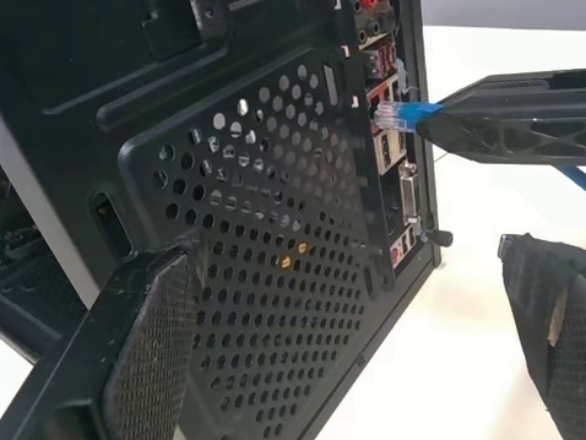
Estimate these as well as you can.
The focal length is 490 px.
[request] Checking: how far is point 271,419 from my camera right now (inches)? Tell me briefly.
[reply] The estimated depth of point 271,419 from the camera is 7.5 inches.
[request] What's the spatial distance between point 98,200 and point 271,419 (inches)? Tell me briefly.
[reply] The distance of point 98,200 from point 271,419 is about 4.5 inches.
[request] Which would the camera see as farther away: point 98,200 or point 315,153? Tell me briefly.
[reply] Comparing how far point 98,200 and point 315,153 are from the camera, the farther is point 315,153.
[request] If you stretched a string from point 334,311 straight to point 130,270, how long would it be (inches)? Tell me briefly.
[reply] The real-world distance between point 334,311 and point 130,270 is approximately 5.6 inches.
